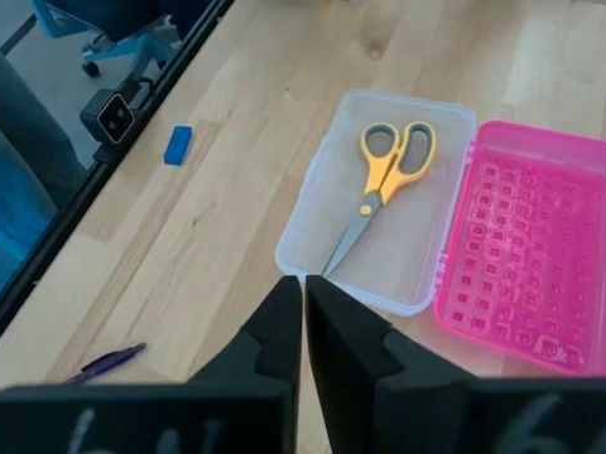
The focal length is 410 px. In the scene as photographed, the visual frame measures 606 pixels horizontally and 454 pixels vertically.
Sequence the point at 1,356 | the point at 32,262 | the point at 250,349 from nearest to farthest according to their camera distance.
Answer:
the point at 250,349 < the point at 1,356 < the point at 32,262

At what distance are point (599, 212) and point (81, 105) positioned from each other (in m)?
1.760

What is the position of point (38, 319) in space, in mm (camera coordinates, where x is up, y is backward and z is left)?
(-91, -374, 258)

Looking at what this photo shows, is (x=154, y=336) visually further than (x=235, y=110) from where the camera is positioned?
No

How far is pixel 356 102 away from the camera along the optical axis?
0.434 meters

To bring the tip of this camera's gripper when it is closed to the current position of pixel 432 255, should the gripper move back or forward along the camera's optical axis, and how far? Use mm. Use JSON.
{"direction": "forward", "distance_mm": 260}

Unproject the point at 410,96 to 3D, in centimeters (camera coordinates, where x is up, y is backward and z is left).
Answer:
(14.8, -47.2, -12.1)

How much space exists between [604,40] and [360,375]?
58.8 centimetres

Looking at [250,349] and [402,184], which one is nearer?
[250,349]

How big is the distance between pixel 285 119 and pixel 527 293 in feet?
0.970

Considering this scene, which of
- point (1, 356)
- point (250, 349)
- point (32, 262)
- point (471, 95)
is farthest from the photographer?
point (471, 95)

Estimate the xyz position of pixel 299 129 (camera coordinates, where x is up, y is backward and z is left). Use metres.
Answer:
(0.110, -0.460, 0.005)

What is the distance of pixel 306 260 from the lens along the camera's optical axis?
38.1 centimetres

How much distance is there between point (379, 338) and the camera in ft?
0.234

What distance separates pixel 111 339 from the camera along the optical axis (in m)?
0.361

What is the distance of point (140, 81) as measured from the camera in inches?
18.95

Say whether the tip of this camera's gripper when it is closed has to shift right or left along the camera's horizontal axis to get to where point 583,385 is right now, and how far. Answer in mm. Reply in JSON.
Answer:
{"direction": "right", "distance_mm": 23}

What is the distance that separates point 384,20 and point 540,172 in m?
0.276

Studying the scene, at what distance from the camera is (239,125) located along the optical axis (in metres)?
0.468

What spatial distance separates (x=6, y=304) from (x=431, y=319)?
403mm

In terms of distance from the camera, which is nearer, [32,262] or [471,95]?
[32,262]

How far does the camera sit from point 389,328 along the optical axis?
76mm

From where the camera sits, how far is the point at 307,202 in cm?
39.4

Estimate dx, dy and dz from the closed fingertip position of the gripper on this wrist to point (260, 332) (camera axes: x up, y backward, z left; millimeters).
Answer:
(-1, 38, 8)

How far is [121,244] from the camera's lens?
1.334ft

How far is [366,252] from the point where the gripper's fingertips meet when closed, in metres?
0.279

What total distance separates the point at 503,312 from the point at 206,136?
347 millimetres
